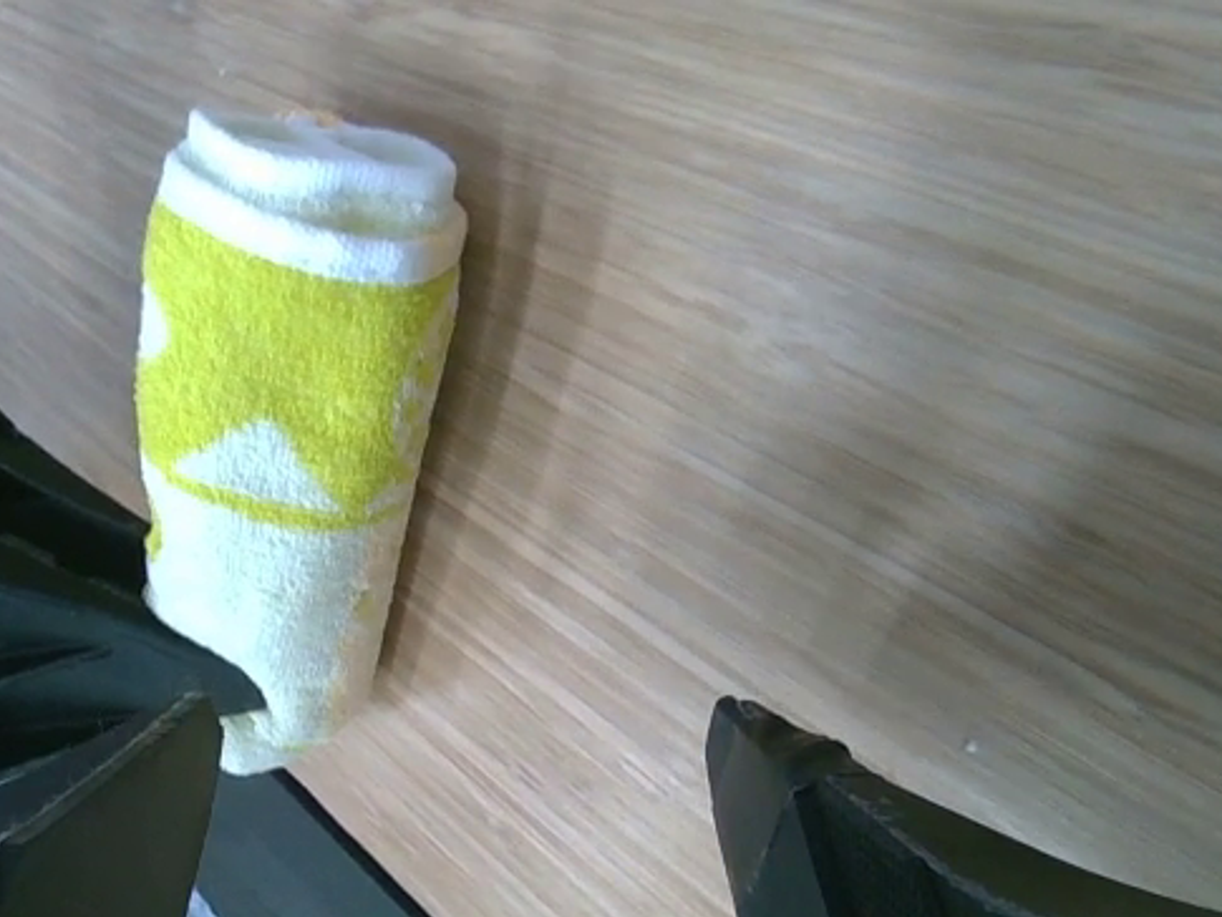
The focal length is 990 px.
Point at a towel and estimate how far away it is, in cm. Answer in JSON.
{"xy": [303, 245], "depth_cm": 15.9}
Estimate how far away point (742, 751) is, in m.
0.14
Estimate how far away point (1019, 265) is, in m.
0.12
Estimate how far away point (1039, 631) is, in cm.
13.2
